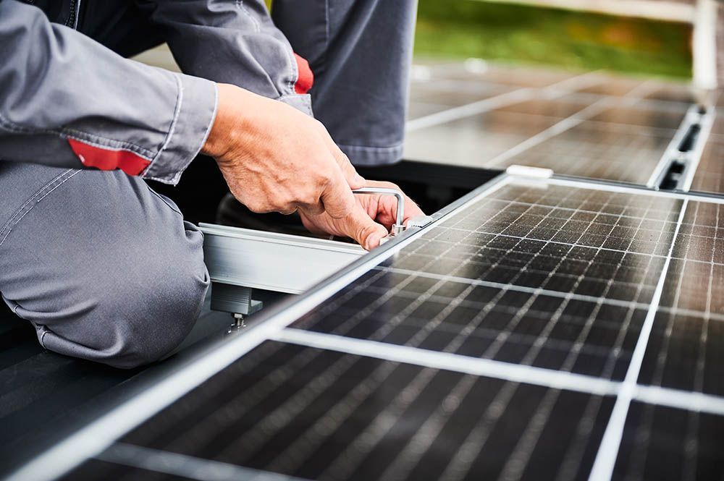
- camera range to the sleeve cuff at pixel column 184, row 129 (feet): 5
